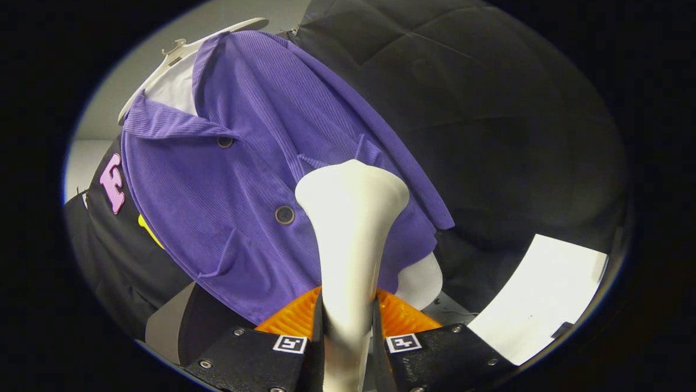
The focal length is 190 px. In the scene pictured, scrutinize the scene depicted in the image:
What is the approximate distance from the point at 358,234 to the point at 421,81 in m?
0.65

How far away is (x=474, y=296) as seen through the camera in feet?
2.20

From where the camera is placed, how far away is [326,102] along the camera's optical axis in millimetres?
197

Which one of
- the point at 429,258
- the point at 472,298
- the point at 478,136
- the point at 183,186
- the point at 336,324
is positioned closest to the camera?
the point at 336,324

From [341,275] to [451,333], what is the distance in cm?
7.5

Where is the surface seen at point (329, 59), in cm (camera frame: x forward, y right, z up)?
(71.7, -8.5, 76.2)

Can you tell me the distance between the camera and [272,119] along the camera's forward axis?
186mm

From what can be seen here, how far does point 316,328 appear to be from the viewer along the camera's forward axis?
77 mm

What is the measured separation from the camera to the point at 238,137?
0.18 meters

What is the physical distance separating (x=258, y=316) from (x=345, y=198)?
25.8 cm

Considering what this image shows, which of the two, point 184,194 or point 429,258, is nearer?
point 184,194

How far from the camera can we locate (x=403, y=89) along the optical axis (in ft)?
1.92

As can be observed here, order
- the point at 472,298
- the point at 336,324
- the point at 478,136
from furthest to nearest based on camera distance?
1. the point at 472,298
2. the point at 478,136
3. the point at 336,324

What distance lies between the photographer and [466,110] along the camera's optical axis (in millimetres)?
459

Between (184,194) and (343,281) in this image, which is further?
(184,194)

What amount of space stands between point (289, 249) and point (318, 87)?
0.707 ft

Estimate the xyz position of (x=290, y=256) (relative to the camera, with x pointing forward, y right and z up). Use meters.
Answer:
(0.203, -0.065, -0.078)

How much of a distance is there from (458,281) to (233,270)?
973 millimetres

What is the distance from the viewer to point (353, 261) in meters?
0.11

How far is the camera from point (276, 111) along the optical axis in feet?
0.62

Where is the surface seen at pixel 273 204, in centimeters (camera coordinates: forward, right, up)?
(19.8, -7.9, -1.0)

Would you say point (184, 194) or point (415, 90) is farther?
point (415, 90)

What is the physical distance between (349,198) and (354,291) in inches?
2.64
